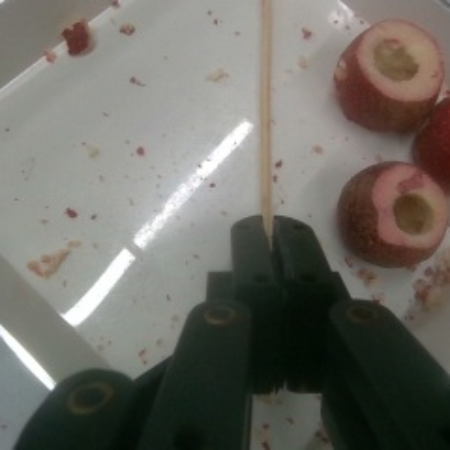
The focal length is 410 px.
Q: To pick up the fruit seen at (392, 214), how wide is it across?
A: 0.028m
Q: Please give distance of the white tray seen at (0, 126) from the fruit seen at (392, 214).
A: 0.110m
